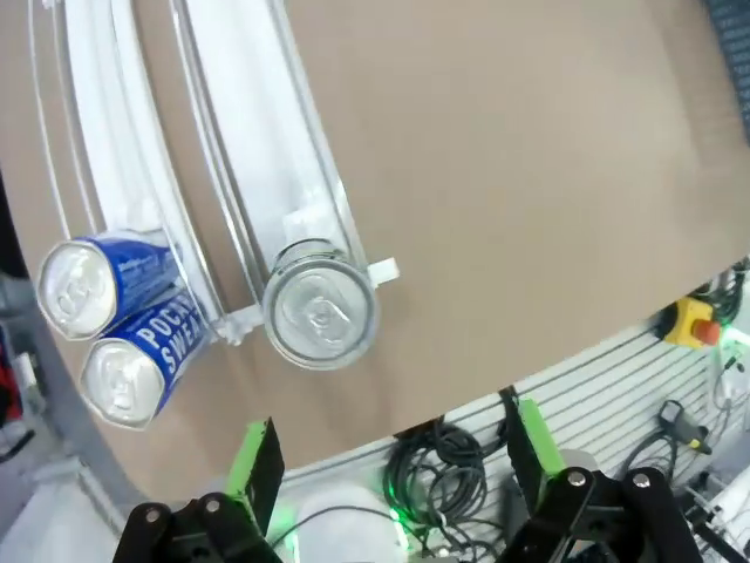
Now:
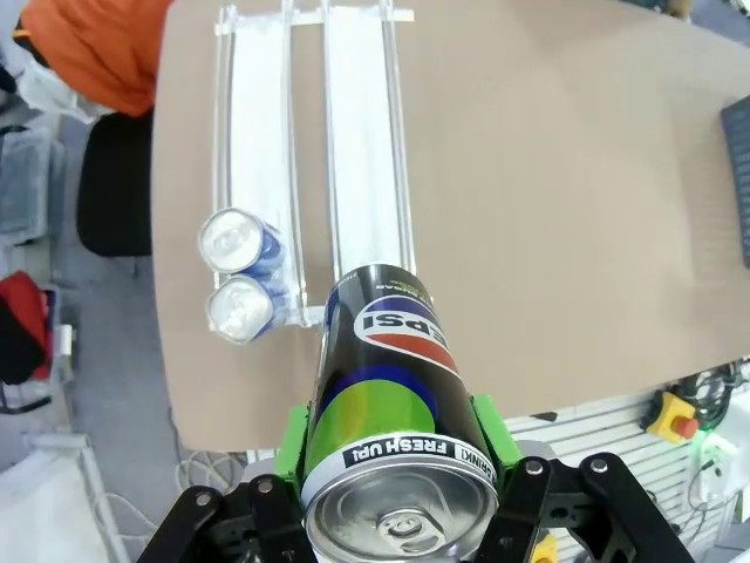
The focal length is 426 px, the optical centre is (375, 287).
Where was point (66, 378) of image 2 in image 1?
[40, 407]
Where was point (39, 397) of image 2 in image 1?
[21, 435]
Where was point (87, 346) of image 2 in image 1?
[50, 367]
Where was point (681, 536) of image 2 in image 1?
[708, 435]
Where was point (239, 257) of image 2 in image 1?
[95, 312]
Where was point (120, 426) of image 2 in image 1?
hidden
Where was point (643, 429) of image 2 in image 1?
[660, 338]
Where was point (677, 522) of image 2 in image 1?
[705, 423]
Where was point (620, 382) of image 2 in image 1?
[638, 307]
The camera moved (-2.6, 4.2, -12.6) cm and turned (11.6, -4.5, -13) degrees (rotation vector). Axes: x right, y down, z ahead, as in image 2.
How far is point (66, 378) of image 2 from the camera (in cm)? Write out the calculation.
Same point in image 1: (40, 407)
Lens distortion: too large to triangulate
Depth ≈ 121.4 cm
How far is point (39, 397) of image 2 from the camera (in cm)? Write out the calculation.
Same point in image 1: (21, 435)
Lens distortion: too large to triangulate
Depth ≈ 118.8 cm
